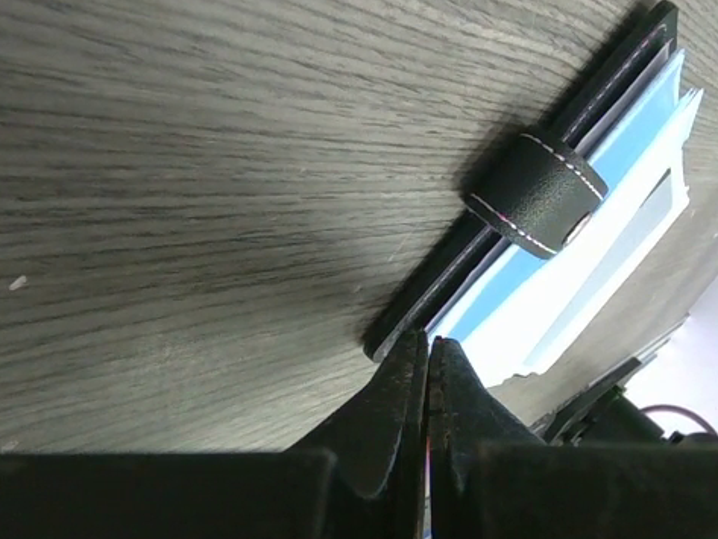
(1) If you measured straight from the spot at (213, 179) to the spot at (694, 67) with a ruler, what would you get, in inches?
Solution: Around 6.5 inches
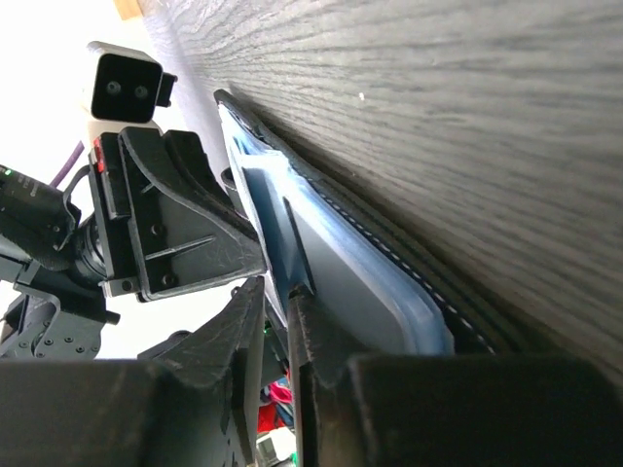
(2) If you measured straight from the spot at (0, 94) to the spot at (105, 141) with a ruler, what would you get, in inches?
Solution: Around 15.9 inches
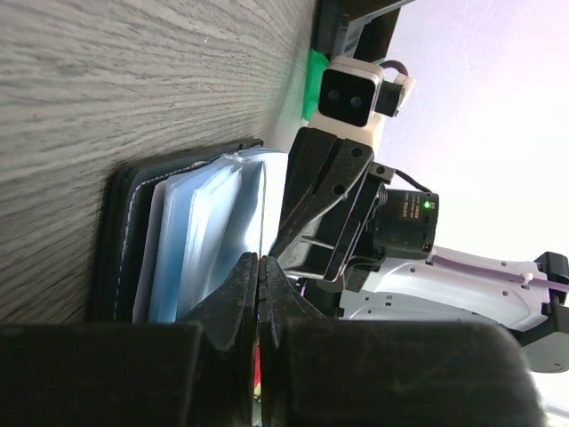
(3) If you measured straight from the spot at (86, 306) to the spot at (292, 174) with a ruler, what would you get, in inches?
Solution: Around 7.8 inches
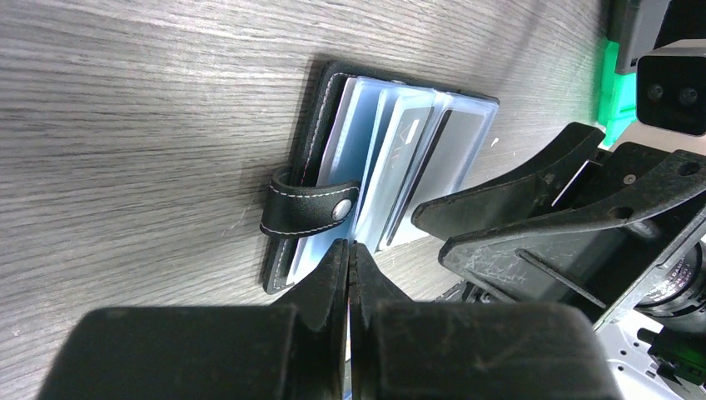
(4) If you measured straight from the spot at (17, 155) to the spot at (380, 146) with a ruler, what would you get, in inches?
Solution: Around 4.7 inches
